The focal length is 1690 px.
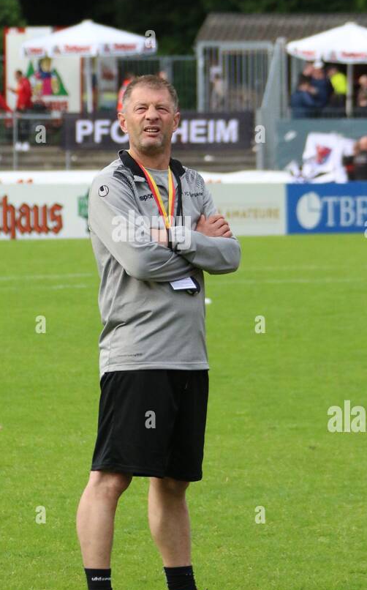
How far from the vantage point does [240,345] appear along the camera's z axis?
612 inches

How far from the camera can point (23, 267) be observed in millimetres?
22585

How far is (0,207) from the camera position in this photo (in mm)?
26834

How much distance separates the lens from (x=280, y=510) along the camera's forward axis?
29.3 ft

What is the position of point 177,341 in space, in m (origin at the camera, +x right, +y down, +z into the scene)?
(-0.02, 0.18, 6.44)

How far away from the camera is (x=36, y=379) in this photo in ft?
44.2

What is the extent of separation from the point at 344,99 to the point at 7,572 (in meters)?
29.2

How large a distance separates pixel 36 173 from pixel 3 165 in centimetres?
405

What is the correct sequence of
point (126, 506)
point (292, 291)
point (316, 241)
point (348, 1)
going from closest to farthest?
point (126, 506) < point (292, 291) < point (316, 241) < point (348, 1)

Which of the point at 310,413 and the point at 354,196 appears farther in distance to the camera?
the point at 354,196

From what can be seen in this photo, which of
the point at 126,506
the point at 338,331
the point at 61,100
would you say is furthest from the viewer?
the point at 61,100

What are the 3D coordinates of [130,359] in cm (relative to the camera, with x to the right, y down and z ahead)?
(-20, 25, 642)

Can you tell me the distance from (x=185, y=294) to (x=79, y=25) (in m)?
32.4

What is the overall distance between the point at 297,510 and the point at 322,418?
2875 mm

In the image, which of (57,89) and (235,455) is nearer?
(235,455)

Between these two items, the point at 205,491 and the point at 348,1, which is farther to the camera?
the point at 348,1

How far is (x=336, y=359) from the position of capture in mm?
14611

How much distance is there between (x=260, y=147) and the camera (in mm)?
33800

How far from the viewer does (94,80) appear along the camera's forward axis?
130 feet

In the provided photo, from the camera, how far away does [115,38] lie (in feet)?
124

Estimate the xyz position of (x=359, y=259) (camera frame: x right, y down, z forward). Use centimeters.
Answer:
(247, -50, 2378)

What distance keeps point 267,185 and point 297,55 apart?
9.42 metres

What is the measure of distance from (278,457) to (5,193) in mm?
17102
